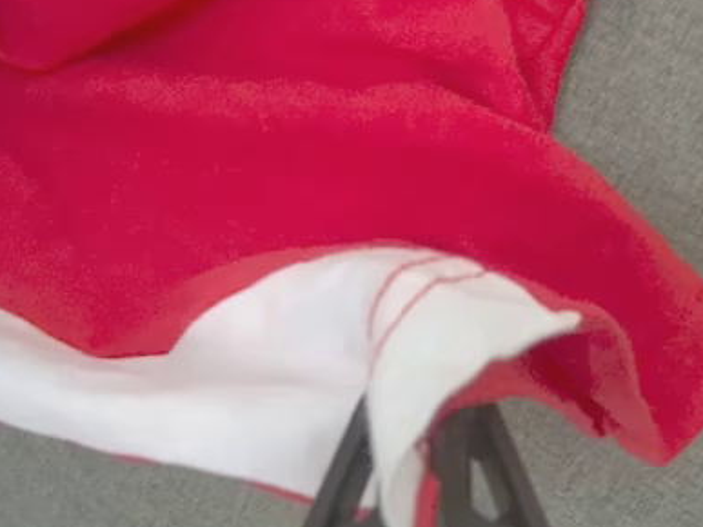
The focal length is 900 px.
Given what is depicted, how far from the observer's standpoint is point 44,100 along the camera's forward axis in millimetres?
208

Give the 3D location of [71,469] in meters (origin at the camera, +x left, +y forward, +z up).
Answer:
(0.075, 0.250, -0.056)

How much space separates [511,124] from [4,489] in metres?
0.178

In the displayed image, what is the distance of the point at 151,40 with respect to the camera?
20.5 cm

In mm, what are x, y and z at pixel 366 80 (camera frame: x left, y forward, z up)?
(-3, 189, 38)

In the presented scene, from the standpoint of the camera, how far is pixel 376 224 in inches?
7.39

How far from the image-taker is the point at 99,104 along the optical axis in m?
0.205

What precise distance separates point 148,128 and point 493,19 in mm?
78

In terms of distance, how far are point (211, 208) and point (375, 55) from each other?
4.8 centimetres

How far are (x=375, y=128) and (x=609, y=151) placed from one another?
5.0cm

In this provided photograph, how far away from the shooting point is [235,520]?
231 mm

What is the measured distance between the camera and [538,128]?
0.594 feet

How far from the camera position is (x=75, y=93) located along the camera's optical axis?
0.207 metres

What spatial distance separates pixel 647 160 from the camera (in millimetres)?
183

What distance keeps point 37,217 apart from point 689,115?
0.460 feet

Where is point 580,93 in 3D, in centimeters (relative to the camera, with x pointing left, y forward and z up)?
(-4.9, 18.8, 3.6)

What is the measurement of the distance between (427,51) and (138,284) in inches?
3.08

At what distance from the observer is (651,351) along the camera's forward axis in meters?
0.175
